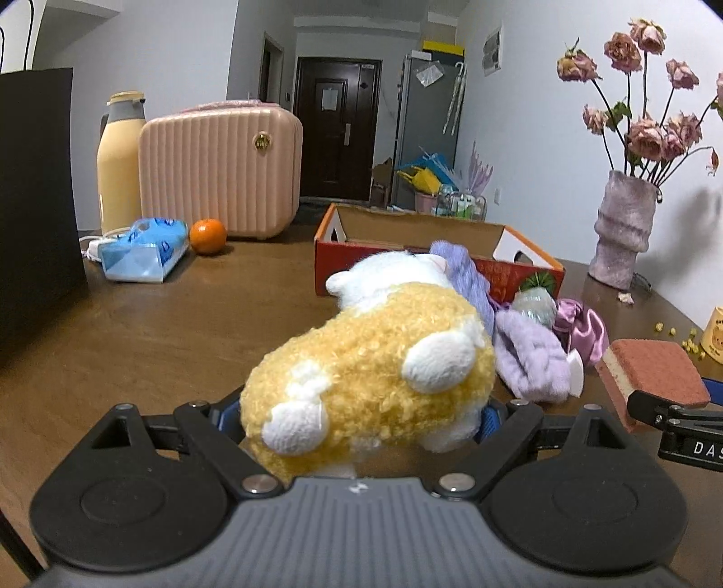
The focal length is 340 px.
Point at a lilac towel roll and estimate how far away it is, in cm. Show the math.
Pixel: (470, 284)
Edge pixels: (441, 240), (494, 319)
Span in pixels = sqrt((494 - 441)**2 + (319 - 240)**2) = 95 px
Physical span ~ 9.1 cm
Distance from the camera = focal length * physical span / span in pixels = 340 * 9.1 / 95 = 32.6 cm
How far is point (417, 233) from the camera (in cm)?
59.9
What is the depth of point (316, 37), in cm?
362.2
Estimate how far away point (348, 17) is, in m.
3.31
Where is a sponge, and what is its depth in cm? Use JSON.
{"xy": [646, 370], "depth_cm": 17.2}
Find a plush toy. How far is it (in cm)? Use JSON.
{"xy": [400, 368], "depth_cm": 9.5}
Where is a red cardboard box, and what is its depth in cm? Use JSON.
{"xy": [352, 233], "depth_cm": 60.1}
